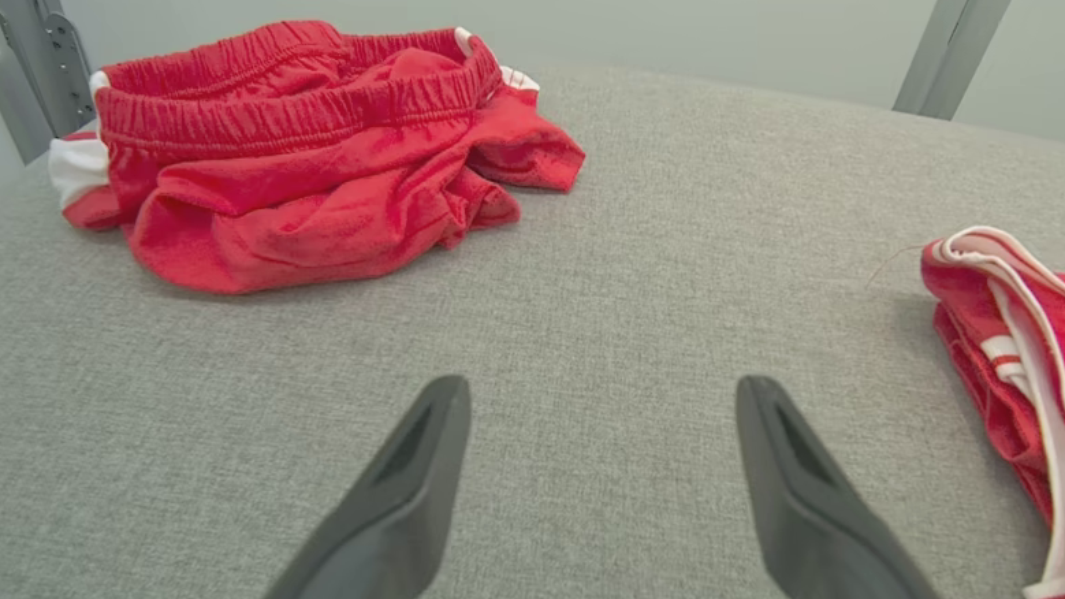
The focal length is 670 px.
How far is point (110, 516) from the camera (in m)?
0.183
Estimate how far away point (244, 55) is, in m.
0.268
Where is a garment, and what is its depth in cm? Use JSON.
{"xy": [300, 147], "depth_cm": 24.3}
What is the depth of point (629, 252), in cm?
28.1
